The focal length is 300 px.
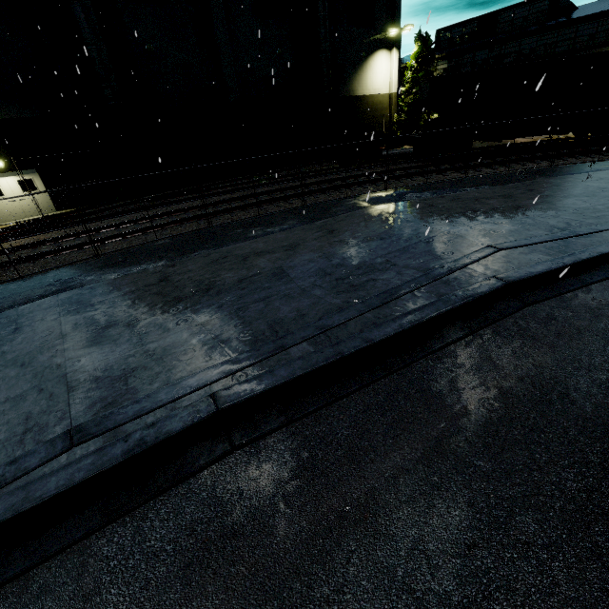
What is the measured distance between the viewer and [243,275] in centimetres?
680

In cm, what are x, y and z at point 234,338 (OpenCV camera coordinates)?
(-108, 52, 471)

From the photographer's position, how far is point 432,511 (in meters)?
2.60

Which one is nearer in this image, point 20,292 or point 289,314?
point 289,314

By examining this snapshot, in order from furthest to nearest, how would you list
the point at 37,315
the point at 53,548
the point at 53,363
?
the point at 37,315 → the point at 53,363 → the point at 53,548

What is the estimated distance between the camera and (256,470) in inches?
122

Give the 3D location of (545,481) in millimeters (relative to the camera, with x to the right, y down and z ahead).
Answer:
(2140, 1574, 2701)

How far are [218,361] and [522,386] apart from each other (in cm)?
387

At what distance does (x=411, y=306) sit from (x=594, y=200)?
26.2 feet

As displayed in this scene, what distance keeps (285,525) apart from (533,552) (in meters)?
1.92

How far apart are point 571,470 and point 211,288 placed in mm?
5961

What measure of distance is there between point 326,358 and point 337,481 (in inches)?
59.1

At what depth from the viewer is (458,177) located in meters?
14.0

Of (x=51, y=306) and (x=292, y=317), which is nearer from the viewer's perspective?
(x=292, y=317)

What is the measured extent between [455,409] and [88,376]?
486 centimetres

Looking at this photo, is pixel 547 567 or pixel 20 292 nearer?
pixel 547 567

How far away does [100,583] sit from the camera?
2.43 m

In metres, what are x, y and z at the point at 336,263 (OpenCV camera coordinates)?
(0.71, -0.92, 6.80)

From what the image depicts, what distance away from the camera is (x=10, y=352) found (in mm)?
5109

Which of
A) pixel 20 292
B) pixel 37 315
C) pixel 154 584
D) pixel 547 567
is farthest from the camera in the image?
pixel 20 292

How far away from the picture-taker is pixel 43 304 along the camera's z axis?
262 inches

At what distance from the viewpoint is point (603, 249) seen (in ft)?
19.2

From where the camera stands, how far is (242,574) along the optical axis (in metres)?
2.38
